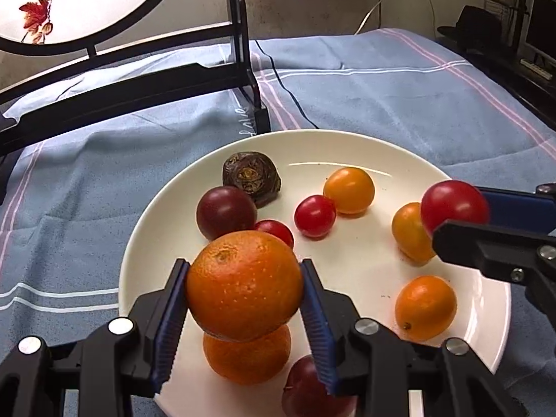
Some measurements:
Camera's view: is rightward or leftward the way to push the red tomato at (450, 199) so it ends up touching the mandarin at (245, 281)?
Leftward
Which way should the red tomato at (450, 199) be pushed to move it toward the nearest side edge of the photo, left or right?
Right
